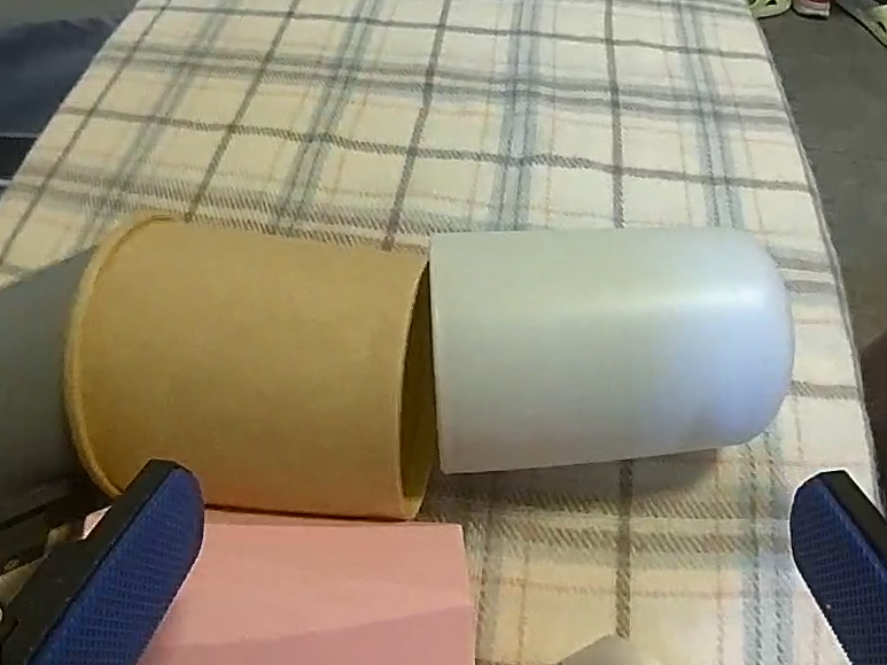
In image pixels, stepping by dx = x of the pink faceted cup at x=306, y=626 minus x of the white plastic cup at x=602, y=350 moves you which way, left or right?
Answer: left
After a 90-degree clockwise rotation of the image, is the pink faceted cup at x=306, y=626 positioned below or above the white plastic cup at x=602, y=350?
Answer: above
